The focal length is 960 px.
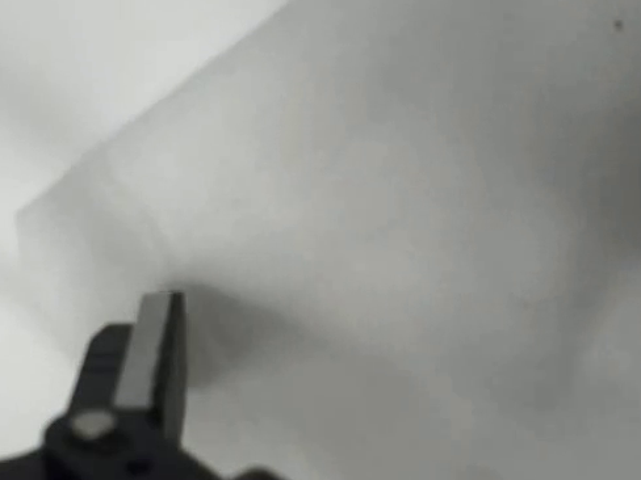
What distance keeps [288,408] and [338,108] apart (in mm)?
56

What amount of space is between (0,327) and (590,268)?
0.365 feet

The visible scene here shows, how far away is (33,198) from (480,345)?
0.086 metres

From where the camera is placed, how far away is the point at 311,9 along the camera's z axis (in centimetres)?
16.3

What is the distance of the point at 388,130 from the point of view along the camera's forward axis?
0.163 meters

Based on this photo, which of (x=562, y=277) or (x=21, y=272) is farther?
(x=21, y=272)

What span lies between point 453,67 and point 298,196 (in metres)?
0.034

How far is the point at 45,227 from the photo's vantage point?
0.592 feet

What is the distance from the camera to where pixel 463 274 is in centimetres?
16.4

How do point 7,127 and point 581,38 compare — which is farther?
point 7,127

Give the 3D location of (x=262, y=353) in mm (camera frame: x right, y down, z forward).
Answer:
(-11, 21, 175)

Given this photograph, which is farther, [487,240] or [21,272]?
[21,272]

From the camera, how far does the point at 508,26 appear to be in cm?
15.8

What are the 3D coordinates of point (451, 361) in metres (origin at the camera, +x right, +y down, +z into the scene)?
(0.022, 0.021, 0.169)

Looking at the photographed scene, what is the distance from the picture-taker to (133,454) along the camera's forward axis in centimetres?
10.8

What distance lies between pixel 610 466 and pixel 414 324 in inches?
1.66

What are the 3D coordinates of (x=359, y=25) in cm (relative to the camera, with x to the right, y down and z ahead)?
(0.6, -3.6, 16.2)

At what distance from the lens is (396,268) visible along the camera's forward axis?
0.165m

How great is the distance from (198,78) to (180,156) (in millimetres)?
14

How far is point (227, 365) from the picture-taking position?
0.581 ft

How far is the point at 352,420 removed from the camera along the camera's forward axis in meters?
0.177
